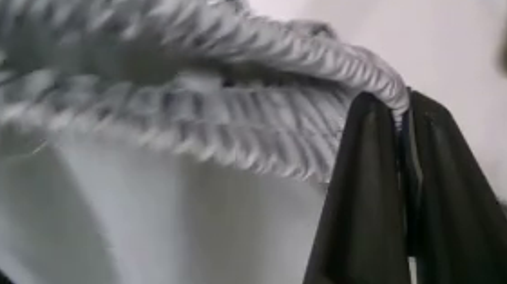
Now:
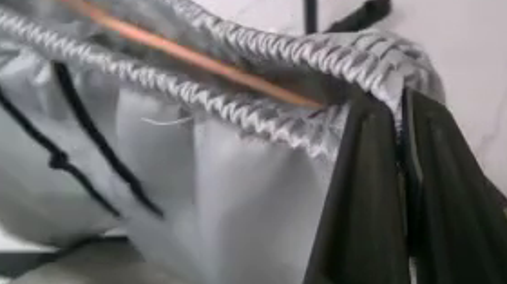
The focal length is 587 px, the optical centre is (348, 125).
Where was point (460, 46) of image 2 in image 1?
[434, 81]
